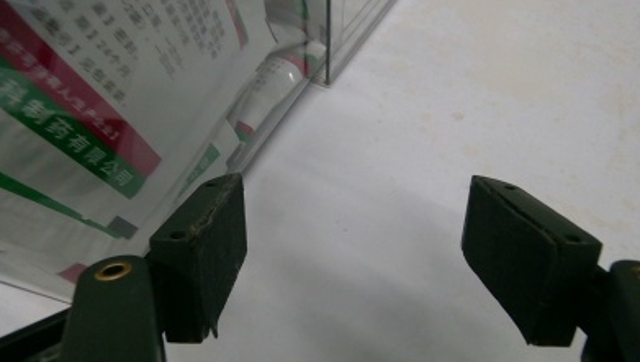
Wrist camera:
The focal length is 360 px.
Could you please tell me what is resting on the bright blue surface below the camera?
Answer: The surface is actually whitish, not blue.
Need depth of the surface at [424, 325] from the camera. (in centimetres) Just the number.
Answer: 11.8
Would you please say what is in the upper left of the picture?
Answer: It is printed plastic packaging with Chinese text, seen by a clear panel.
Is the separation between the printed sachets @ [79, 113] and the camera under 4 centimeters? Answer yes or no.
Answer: No
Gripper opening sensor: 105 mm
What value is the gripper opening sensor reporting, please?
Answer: 105 mm
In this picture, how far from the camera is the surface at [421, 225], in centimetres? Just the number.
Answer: 13.8
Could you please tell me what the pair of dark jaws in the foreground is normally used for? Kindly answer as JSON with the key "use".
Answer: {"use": "gripping and holding objects"}
